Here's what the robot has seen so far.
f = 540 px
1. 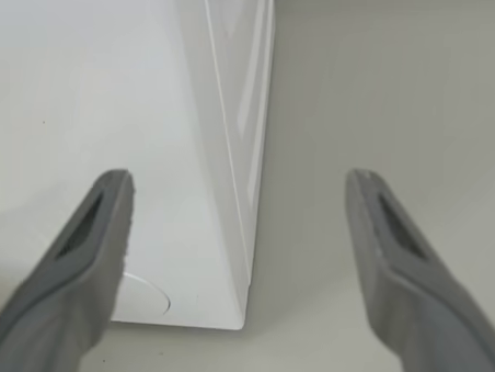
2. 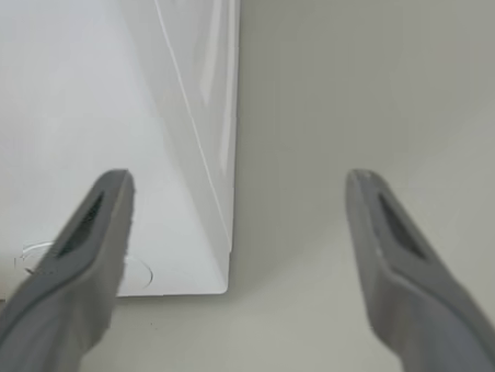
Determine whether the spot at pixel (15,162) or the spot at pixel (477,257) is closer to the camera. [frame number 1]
spot at pixel (15,162)
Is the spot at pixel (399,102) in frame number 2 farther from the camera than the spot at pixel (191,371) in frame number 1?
yes
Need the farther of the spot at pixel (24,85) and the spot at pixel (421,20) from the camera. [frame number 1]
spot at pixel (421,20)
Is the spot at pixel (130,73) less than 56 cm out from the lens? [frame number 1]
yes
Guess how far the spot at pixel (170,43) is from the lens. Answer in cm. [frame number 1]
23.7
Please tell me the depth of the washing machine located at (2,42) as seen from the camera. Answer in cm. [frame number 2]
25.3
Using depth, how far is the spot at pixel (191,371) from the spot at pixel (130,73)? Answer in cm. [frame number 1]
33.5
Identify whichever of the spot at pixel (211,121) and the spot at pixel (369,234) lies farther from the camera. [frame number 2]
spot at pixel (211,121)
